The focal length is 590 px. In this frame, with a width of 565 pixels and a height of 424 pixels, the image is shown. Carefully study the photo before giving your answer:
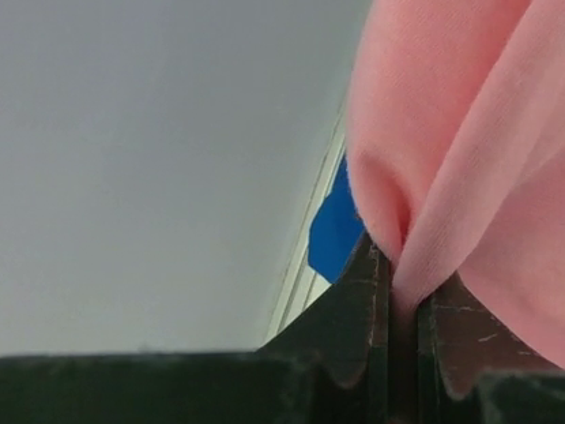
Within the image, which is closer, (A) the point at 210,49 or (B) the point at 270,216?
(A) the point at 210,49

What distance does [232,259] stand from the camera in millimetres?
413

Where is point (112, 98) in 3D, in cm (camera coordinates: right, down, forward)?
(-8.3, -5.7, 31.3)

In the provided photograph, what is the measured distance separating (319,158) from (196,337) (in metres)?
0.148

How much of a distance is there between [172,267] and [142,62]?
132 millimetres

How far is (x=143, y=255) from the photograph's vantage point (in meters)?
0.369

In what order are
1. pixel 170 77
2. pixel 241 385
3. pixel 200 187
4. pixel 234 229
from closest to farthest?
pixel 241 385
pixel 170 77
pixel 200 187
pixel 234 229

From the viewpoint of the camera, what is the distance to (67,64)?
0.292m

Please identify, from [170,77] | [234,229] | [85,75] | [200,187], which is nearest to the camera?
[85,75]

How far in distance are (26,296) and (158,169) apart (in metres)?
0.091

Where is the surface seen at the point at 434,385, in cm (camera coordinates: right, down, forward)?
(1.0, 1.2, 3.9)

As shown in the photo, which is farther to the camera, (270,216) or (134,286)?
(270,216)

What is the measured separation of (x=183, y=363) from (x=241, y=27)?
322 mm

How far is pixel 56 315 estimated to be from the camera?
351mm

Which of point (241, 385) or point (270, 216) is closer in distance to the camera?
point (241, 385)

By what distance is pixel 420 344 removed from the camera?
8.3cm

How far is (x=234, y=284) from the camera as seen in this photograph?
0.423 metres

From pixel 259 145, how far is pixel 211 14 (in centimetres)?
9.1

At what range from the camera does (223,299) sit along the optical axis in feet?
1.391

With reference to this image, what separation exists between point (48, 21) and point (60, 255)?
0.397 feet

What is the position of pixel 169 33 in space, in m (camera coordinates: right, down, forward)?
(-0.056, -0.092, 0.314)

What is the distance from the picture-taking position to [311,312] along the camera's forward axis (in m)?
0.096

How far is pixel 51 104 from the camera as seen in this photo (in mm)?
296
